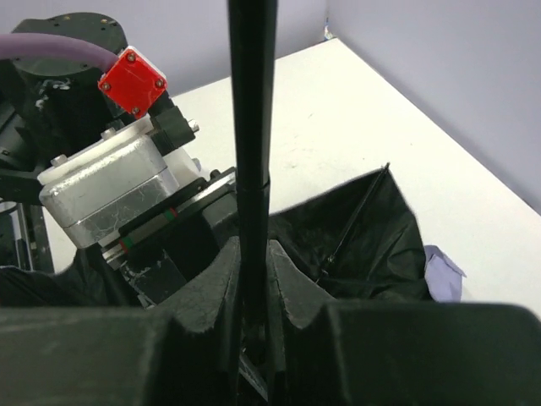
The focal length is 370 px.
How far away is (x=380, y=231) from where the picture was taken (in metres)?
0.477

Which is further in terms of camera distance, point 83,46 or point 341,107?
point 341,107

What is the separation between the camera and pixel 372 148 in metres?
0.666

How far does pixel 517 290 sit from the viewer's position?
0.509 m

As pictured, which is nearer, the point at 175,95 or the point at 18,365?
the point at 18,365

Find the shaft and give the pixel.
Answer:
(251, 101)

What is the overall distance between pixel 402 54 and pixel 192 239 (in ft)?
2.221

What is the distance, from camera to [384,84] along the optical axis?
76.8 centimetres

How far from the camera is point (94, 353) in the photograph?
3.1cm

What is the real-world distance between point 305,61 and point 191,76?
0.841 feet

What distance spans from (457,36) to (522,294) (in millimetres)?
402

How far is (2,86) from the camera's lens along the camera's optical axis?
7.58 inches

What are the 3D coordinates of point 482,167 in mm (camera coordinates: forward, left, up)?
(633, -362, 60)

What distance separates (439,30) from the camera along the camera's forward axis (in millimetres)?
616

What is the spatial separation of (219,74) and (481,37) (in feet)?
1.709

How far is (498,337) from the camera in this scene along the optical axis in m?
0.033

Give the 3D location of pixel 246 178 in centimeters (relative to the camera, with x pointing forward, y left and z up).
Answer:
(8.1, 0.5, 0.5)

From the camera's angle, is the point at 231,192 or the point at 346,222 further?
the point at 346,222
